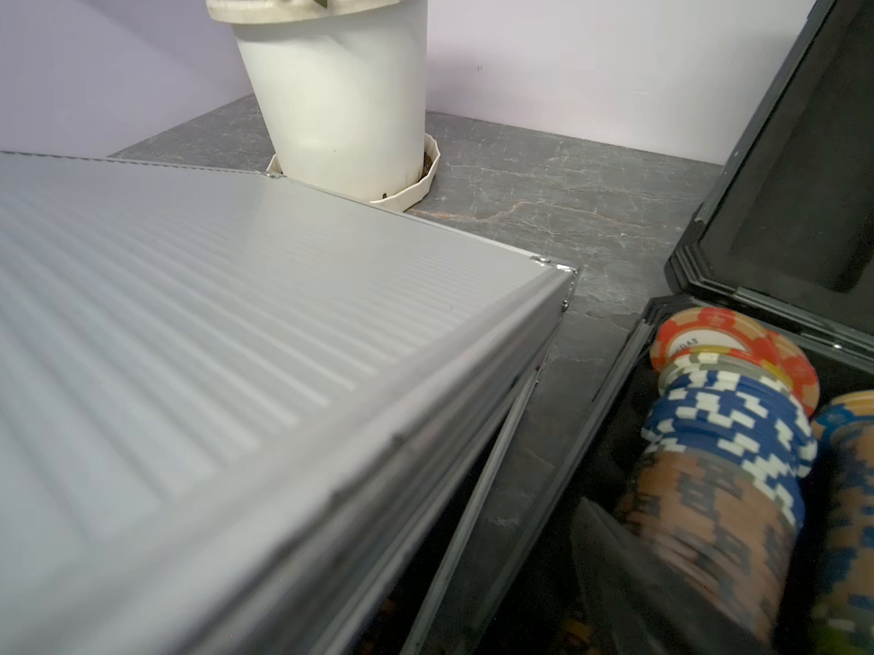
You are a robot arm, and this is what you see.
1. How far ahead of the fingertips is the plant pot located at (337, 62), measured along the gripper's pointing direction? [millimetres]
202 mm
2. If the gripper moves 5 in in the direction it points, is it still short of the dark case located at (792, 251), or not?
No
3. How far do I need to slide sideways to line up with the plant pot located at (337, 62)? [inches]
Left: 1.3 in
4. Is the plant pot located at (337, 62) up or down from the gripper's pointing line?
Up
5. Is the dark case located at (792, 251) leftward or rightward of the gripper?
Right
